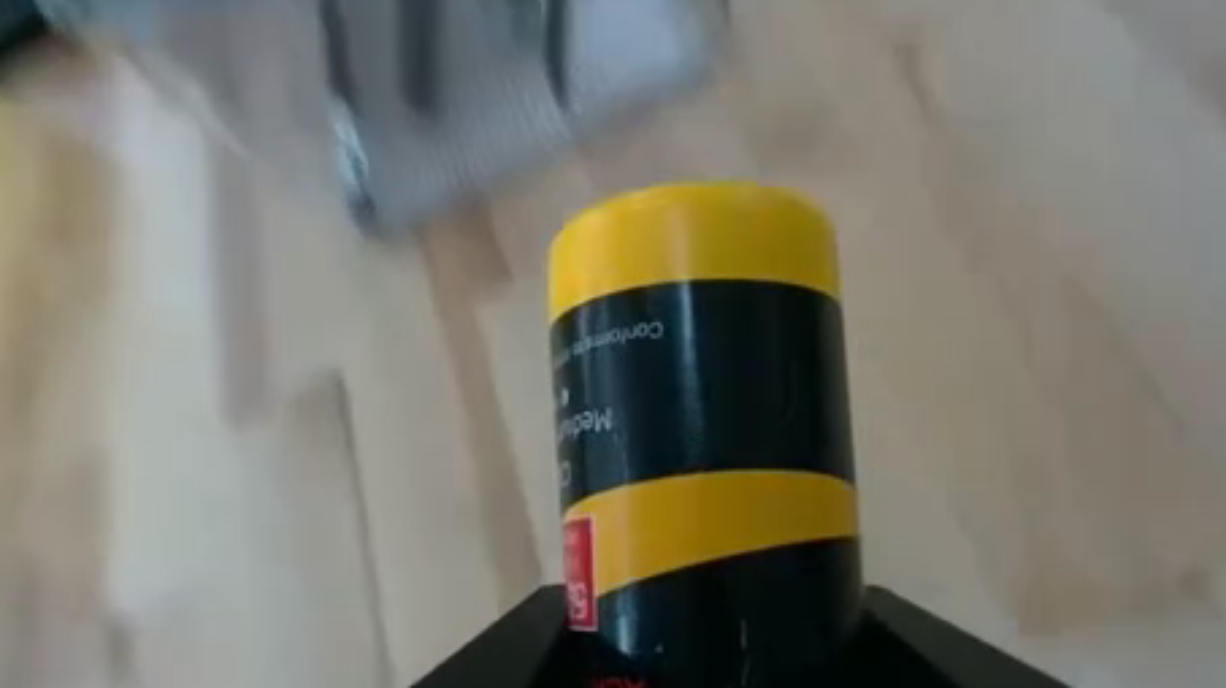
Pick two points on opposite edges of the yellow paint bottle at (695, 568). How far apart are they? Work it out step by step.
True size ≈ 3.0 cm
Edge pixels: (566, 579), (860, 556)
Size in the image = √((860 − 566)² + (579 − 556)²) = 295 px
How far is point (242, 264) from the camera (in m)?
0.295
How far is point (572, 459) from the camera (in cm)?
9.1
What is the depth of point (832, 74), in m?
0.238
